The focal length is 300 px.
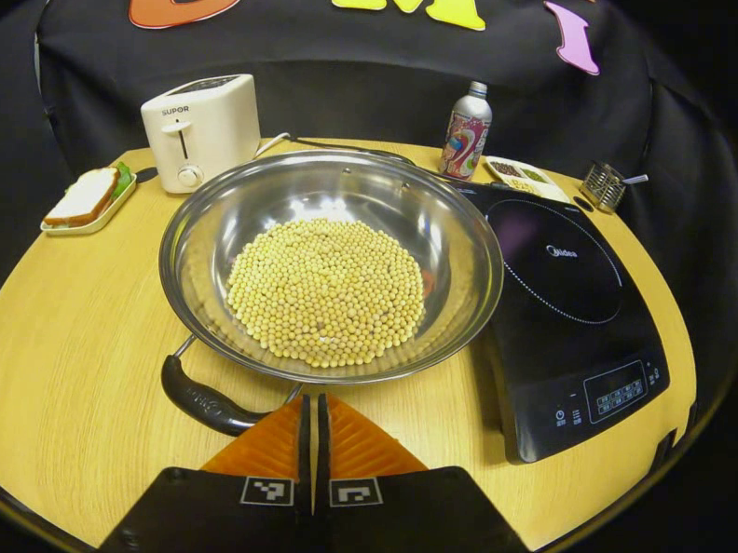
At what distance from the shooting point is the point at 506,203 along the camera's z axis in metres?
0.32

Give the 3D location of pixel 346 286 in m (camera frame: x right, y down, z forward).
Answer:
(-0.018, 0.009, 0.237)

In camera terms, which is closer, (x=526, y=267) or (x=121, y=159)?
(x=526, y=267)

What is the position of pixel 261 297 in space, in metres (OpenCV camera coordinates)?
(-0.082, 0.019, 0.218)

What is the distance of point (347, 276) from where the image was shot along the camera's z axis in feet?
0.80

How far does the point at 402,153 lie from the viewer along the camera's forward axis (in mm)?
477

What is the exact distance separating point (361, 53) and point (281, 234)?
0.51m

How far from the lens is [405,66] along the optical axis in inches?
18.71

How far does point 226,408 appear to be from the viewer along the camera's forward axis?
13.6 cm

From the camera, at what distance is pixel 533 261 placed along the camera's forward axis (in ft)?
0.84

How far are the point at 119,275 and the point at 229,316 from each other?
0.502 feet

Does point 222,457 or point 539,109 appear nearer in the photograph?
point 222,457

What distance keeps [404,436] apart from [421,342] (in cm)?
7.7

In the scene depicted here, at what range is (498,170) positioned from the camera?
44.4cm

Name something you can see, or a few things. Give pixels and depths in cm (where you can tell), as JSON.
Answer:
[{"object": "metal basket", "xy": [604, 184]}, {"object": "small food tray", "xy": [520, 177], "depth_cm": 44.3}, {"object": "wide steel pot", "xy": [465, 242], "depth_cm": 24.0}, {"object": "plate", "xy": [100, 223], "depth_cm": 25.2}, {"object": "black induction cooktop", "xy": [567, 326], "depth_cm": 20.8}, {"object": "white toaster", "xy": [200, 129], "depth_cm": 25.6}]

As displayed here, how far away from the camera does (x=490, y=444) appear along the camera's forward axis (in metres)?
0.18

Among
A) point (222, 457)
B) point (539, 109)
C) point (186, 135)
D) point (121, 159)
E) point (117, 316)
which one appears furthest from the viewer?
point (539, 109)

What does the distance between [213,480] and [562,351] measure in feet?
0.77
